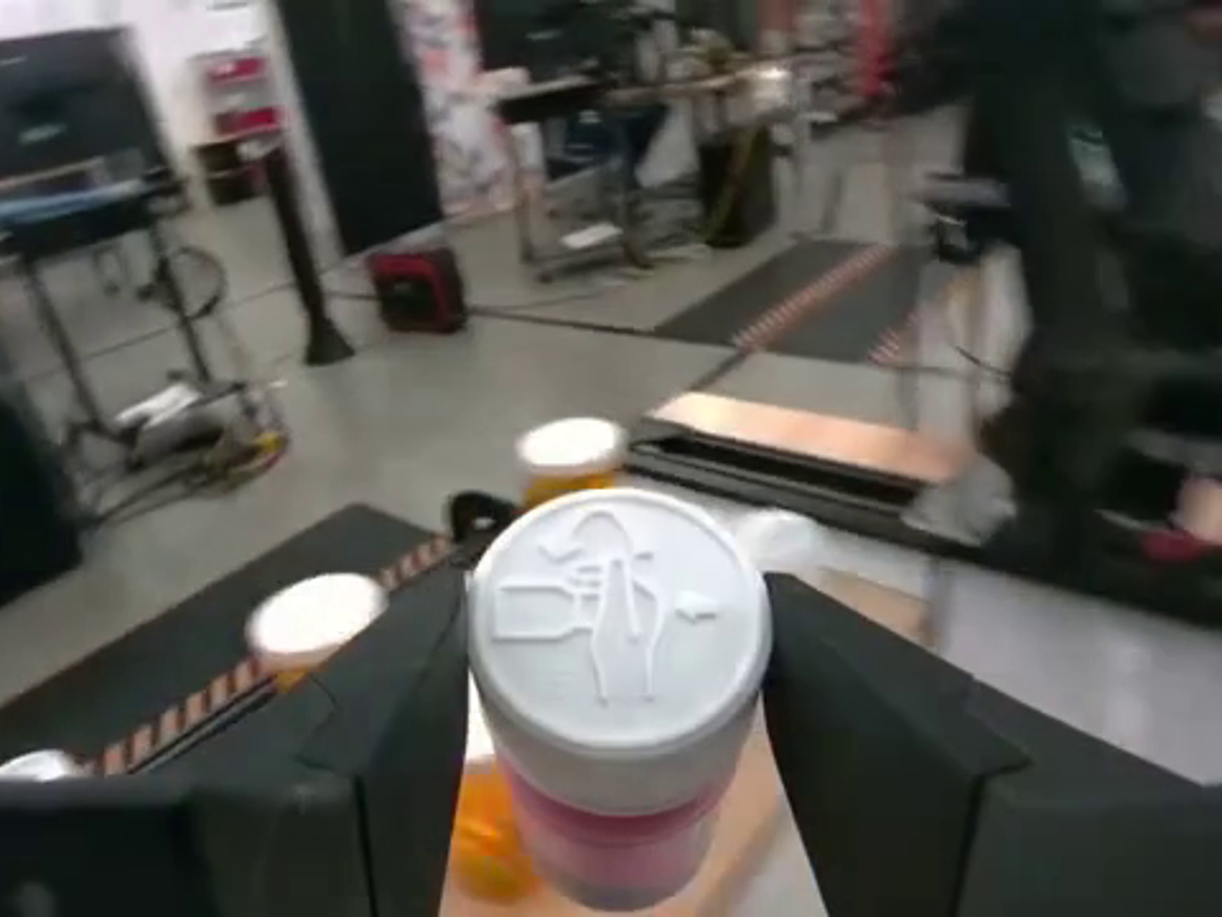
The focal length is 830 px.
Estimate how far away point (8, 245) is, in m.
2.732
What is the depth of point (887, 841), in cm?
7.3
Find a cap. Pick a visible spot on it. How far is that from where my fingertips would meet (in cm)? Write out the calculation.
Where the fingertips would meet: at (616, 610), depth: about 11.0 cm
Cap: at (614, 635), depth: about 10.1 cm
Forward = object depth - fingertip depth = 10.1 - 11.0 = -0.9 cm
Right of the fingertips: about -0.1 cm
Down from the fingertips: about 0.2 cm
Straight-line distance = sqrt(forward^2 + right^2 + down^2) = sqrt((-0.9)^2 + (-0.1)^2 + 0.2^2) = 0.9 cm
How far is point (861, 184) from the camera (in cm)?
454.7
